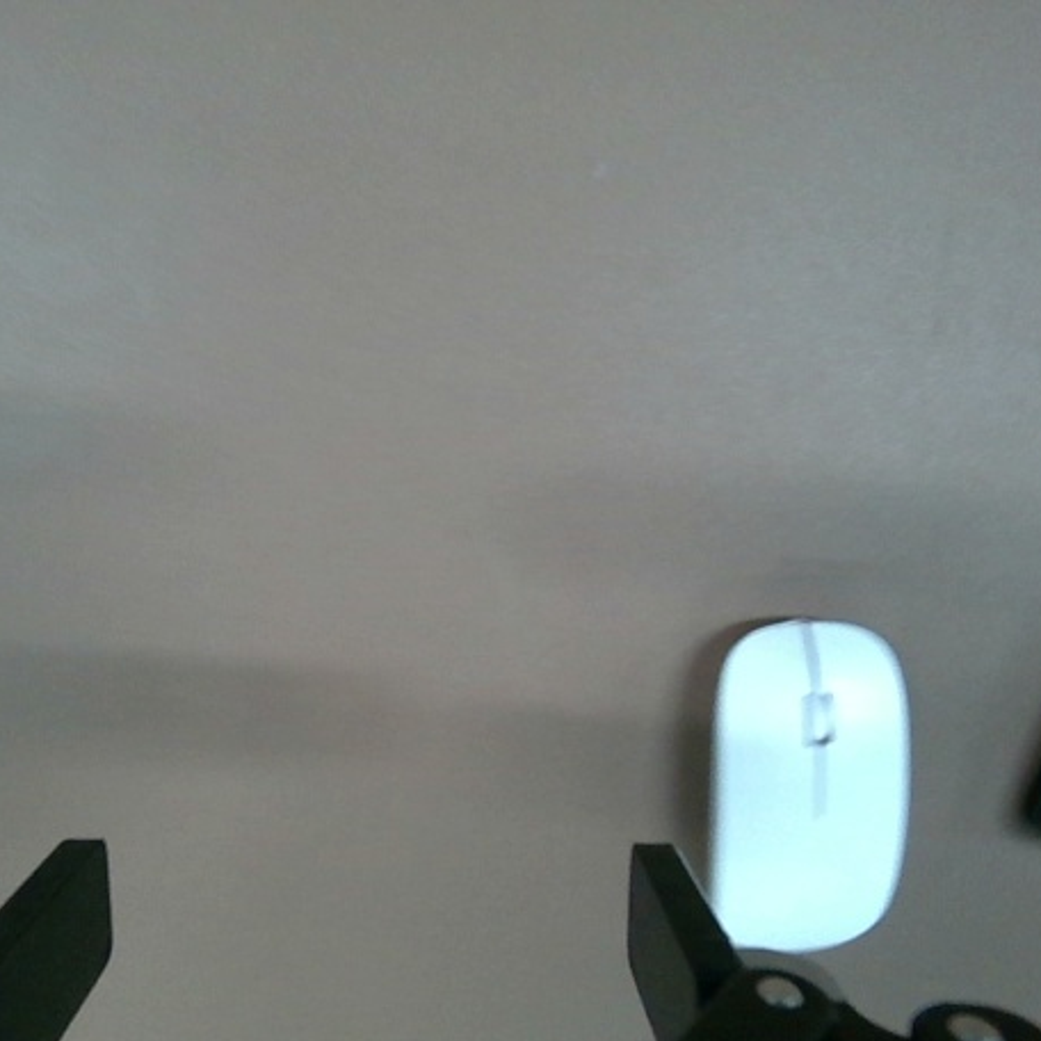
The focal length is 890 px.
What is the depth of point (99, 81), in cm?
24.3
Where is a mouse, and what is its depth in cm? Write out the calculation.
Pixel: (807, 786)
Endpoints: (806, 951), (814, 622)
Size in the image = √((814 - 806)² + (951 - 622)²) = 329 px
Actual size ≈ 10.4 cm
Distance from the camera = focal length × actual size / size in the image = 890 × 10.4 / 329 = 28.1 cm
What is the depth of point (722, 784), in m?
0.261
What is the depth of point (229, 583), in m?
0.270
